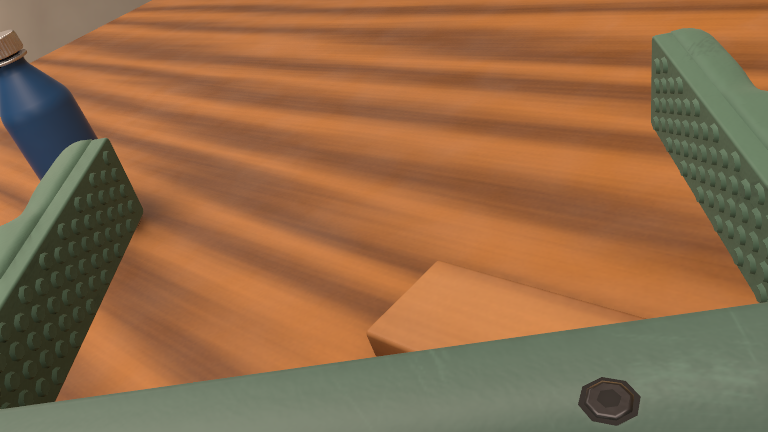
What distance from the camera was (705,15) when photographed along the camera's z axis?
0.444 meters

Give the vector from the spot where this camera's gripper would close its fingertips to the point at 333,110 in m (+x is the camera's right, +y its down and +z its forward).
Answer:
(-0.034, -0.055, 0.354)

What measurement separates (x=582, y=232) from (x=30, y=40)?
7.794 ft

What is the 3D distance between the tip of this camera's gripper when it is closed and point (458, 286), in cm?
12.9

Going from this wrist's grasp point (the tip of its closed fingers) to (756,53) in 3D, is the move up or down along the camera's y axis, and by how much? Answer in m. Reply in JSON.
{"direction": "up", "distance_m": 0.068}

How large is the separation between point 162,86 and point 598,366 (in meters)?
0.680

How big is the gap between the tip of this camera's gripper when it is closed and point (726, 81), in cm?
6.6

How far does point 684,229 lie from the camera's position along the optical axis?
28.8 cm

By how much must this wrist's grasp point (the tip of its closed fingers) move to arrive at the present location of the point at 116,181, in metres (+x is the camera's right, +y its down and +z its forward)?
(-0.055, 0.011, 0.001)

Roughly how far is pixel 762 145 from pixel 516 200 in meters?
0.239

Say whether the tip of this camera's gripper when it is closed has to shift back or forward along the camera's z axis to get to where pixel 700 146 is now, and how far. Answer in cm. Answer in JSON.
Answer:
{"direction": "back", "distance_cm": 3.2}

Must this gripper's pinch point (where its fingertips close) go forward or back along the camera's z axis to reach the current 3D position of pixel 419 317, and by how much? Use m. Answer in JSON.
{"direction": "forward", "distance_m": 0.110}

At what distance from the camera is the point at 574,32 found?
486mm

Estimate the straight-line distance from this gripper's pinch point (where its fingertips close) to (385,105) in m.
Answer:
0.337

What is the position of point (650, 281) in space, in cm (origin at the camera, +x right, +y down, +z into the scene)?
(9.9, 2.4, 27.0)

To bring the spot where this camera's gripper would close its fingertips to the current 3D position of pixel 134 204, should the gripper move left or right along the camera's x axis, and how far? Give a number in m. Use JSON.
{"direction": "left", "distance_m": 0.053}

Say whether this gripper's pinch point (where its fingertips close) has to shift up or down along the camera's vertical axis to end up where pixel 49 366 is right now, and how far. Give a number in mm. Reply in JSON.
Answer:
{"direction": "down", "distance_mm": 43}

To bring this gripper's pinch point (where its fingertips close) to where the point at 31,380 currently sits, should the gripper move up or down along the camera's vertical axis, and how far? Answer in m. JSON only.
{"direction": "down", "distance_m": 0.044}

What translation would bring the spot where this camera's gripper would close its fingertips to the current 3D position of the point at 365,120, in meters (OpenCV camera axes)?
(-0.011, -0.044, 0.322)

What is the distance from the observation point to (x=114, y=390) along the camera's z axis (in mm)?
318
